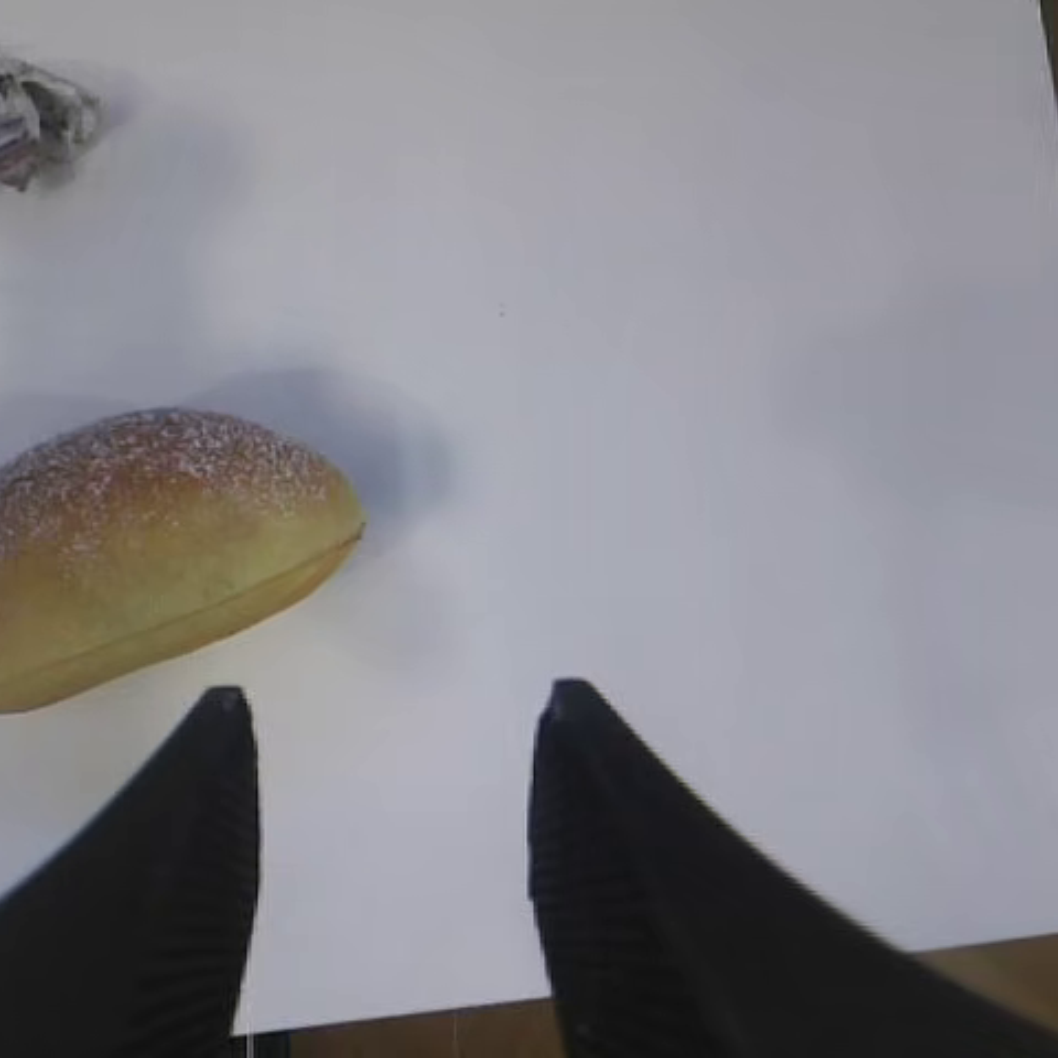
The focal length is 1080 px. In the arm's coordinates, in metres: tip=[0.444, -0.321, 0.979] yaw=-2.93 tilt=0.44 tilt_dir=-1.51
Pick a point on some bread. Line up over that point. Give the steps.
Bread: pixel (126, 558)
Going straight down, the gripper lands at: (332, 578)
Error right in the picture ≈ -0.050 m
Error up in the picture ≈ 0.011 m
Picture right, in the arm's axes = (cos(yaw), sin(yaw)) = (cos(-2.93), sin(-2.93)) = (-0.978, -0.210)
Picture up, in the arm's axes = (-sin(yaw), cos(yaw)) = (0.210, -0.978)
Move = error right × picture right + error up × picture up = -0.050 × (-0.978, -0.210) + 0.011 × (0.210, -0.978) = (0.051, 0.000) m
New position = tip + move = (0.444, -0.321) + (0.051, 0.000) = (0.495, -0.321) m
Length of the move = √(0.051² + 0.000²) = 0.051 m
Lined up before the move (within 0.02 m)? 0.051 ≥ 0.02, so no
